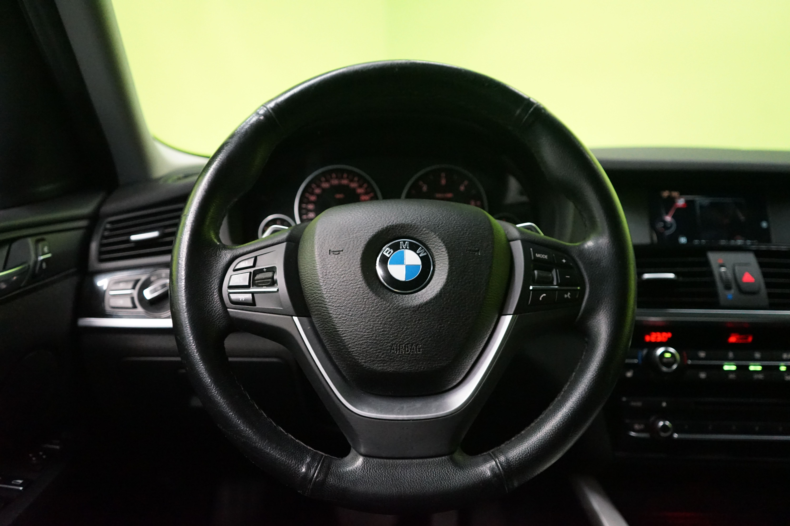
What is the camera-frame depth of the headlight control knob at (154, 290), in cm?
69.0
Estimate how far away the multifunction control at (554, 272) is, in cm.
51.6
